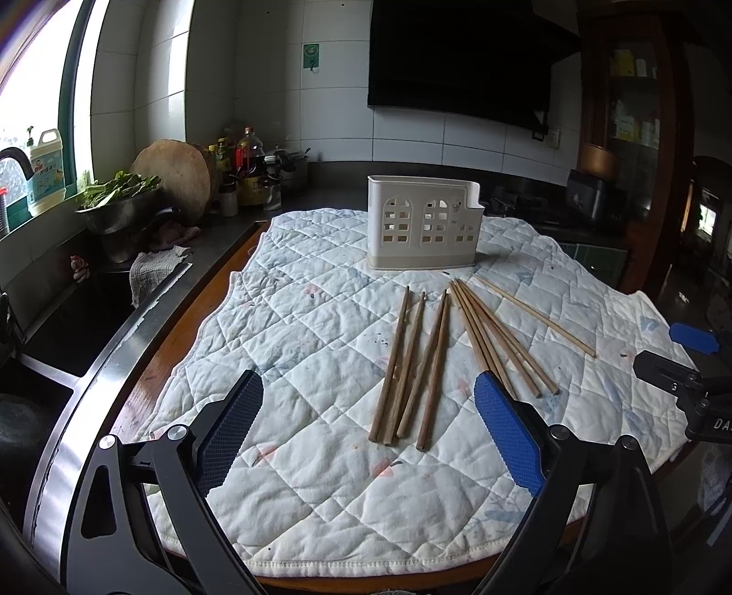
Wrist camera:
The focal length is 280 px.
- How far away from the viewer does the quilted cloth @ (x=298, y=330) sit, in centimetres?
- 31.8 cm.
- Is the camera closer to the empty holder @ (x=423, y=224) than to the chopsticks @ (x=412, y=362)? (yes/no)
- No.
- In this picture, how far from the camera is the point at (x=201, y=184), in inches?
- 25.1 in.
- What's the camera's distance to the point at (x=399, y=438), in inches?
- 8.0 in.
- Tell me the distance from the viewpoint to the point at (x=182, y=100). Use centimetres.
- 60.6 cm.
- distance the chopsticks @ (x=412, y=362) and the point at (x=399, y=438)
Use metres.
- 0.089 m.
